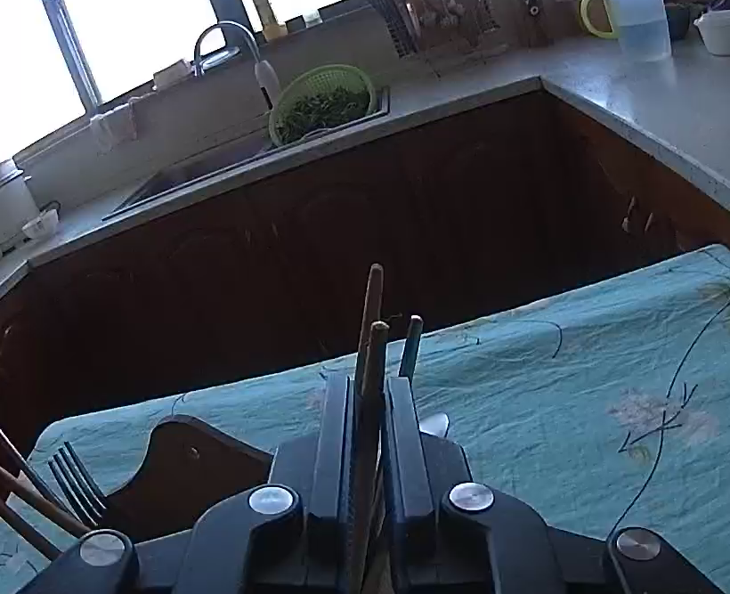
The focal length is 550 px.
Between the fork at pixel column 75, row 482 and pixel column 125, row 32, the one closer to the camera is the fork at pixel column 75, row 482.
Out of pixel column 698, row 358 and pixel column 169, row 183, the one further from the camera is pixel column 169, row 183.
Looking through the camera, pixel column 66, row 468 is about 23.1 cm away.
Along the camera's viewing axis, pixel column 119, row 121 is 165.1 cm out.
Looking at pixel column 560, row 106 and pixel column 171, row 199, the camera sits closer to pixel column 560, row 106.
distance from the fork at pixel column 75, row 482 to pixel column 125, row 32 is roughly 196.2 cm
